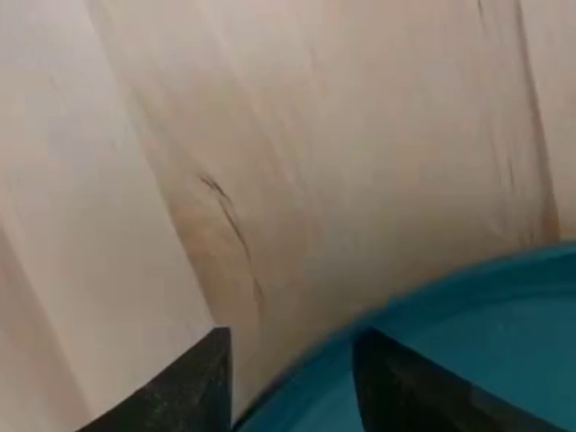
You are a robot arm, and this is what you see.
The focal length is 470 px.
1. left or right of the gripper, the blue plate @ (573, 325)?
right
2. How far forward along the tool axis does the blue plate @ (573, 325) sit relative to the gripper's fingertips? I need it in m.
0.007
